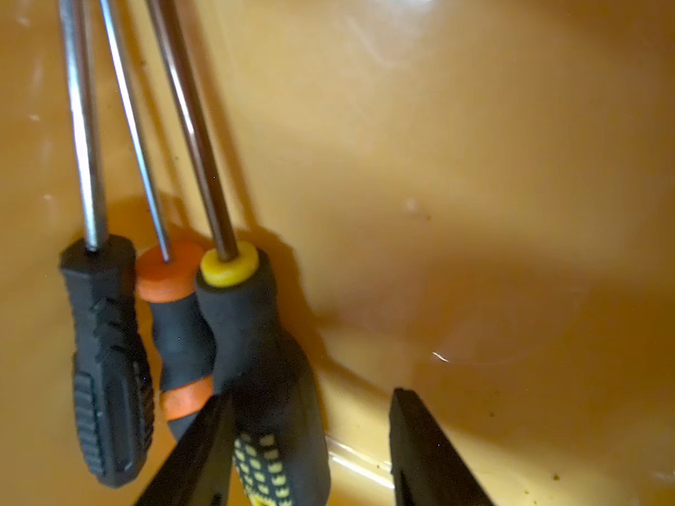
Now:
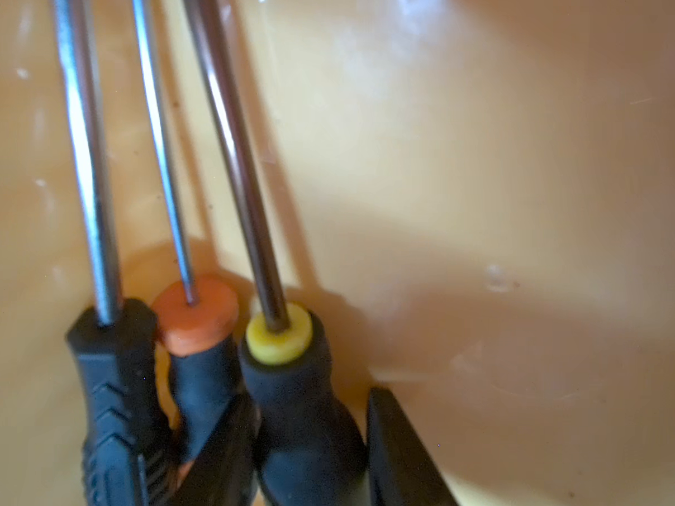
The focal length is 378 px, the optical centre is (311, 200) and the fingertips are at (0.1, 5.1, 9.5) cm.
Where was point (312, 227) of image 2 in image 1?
[253, 173]
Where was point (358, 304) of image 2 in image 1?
[295, 242]
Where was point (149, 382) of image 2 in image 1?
[131, 316]
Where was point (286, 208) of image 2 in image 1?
[232, 154]
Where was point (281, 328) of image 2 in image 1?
[232, 258]
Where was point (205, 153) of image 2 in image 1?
[168, 108]
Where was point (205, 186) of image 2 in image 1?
[169, 140]
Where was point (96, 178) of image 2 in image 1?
[87, 116]
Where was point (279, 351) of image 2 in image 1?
[230, 275]
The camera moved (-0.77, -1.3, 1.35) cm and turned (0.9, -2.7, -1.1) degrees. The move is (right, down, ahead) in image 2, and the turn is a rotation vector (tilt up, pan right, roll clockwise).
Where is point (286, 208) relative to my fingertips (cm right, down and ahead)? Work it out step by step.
In image 1: (232, 154)
Lens distortion: small, but non-square pixels can throw off triangulation
Depth by eye ~ 8.2 cm
Right of the camera = (x - centre x) * depth / focal length = (286 - 311) * 8.2 / 378 = -0.5 cm
Down from the camera = (y - centre y) * depth / focal length = (208 - 200) * 8.2 / 378 = 0.2 cm
From the fingertips = (right, down, depth) - fingertips = (-0.5, 0.2, 8.2) - (0.1, 5.1, 9.5) = (-0.6, -4.9, -1.3) cm
Would closing now pinch that exact spot? no
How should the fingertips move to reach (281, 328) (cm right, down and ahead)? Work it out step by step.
In image 1: (232, 258)
Lens distortion: small
Corrected for the turn = (232, 258) rotated by (-0.9, 2.7, 1.1) degrees = (249, 262)
Parallax in y = 262 - 328 = -66 px
Pixels from centre = 262 - 200 = 62 px
Depth = (focal length * move down - pixels from centre * move ahead) / parallax = (378 * (-1.3) - 62 * 1.35) / (-66) = (-491.4 - 83.7) / (-66) = -575.1 / (-66) = 8.7 cm
Right of the camera = (x - centre x) * depth / focal length = (281 - 311) * 8.7 / 378 = -0.7 cm
Down from the camera = (y - centre y) * depth / focal length = (328 - 200) * 8.7 / 378 = 2.9 cm
From the fingertips = (right, down, depth) - fingertips = (-0.7, 2.9, 8.7) - (0.1, 5.1, 9.5) = (-0.8, -2.2, -0.8) cm
Would closing now pinch that exact spot? no
